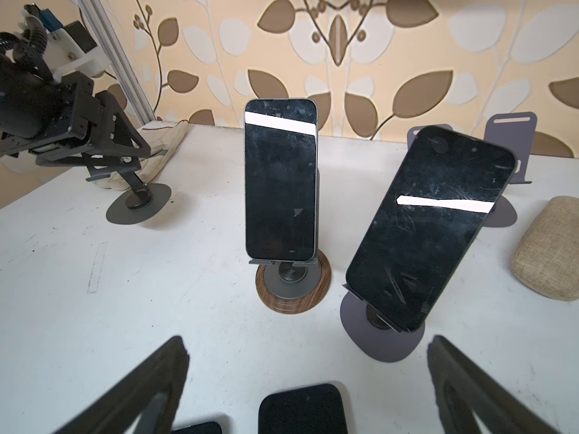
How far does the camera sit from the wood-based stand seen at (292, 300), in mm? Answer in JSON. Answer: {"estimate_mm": 278}
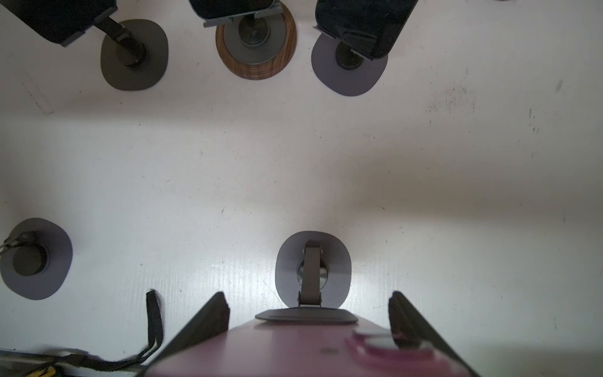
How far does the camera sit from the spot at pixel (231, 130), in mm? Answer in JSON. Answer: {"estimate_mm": 247}
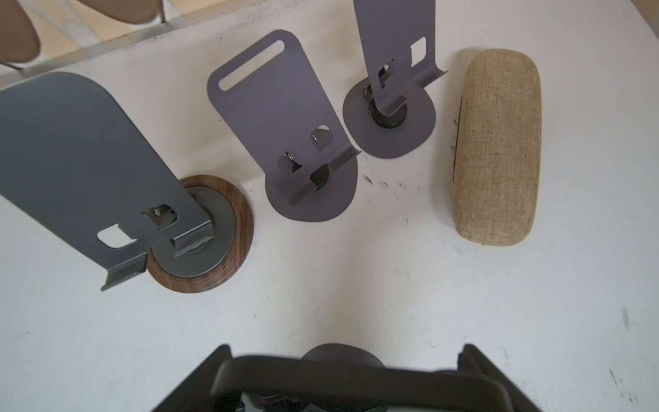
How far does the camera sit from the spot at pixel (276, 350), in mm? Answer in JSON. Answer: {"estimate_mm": 219}
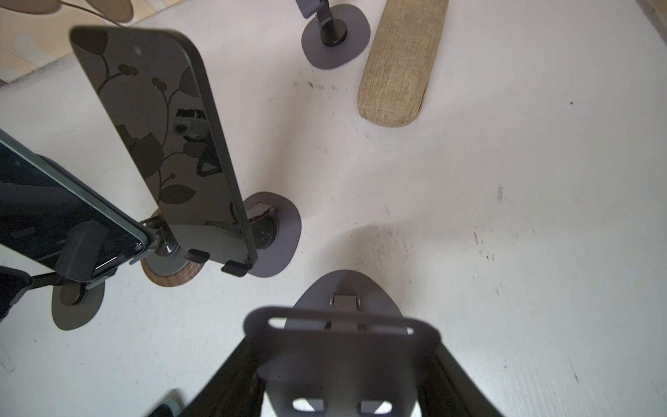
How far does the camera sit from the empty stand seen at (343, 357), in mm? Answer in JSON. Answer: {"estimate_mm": 74}
